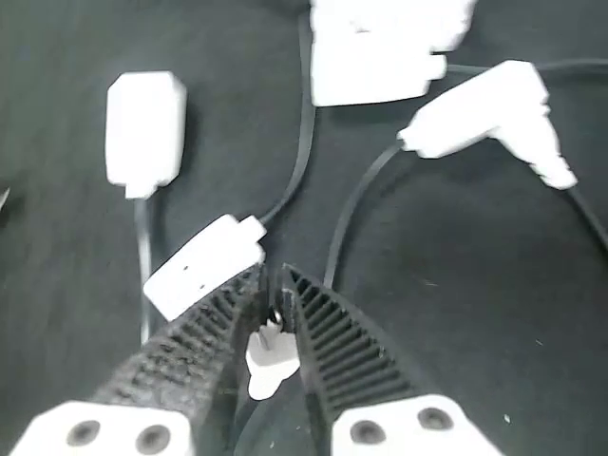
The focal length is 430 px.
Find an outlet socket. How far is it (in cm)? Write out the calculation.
Position in the image: (204, 267)
Endpoints: (149, 299), (262, 225)
Span in pixels = √((262 − 149)² + (299 − 225)²) = 135 px
Real span ≈ 6.2 cm
Depth = focal length × real span / span in pixels = 430 × 6.2 / 135 = 19.7 cm
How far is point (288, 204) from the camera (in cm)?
21.7
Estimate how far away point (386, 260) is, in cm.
20.8
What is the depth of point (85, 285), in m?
0.224
